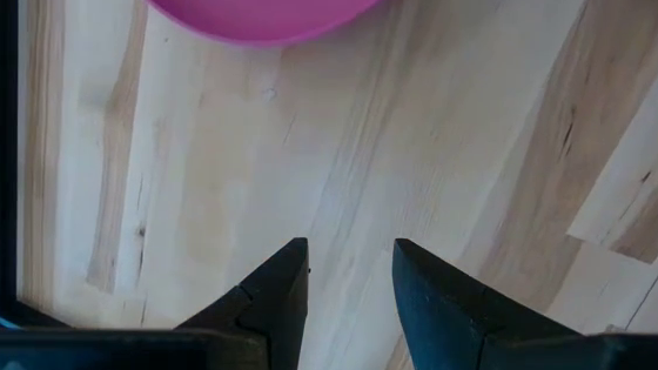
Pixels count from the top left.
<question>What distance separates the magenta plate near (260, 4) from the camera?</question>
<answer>About 0.199 meters.</answer>
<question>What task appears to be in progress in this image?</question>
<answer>Possibly reaching towards a tabletop item</answer>
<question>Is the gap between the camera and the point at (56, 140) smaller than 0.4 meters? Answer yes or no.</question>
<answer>yes</answer>
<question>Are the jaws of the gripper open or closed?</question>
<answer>Open</answer>
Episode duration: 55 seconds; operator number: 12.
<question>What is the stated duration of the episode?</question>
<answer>The stated duration of the episode is 55 seconds.</answer>
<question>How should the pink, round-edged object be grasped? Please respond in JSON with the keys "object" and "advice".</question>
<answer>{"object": "pink round-edged object", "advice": "Grip it gently by the rim and keep it level while lifting."}</answer>
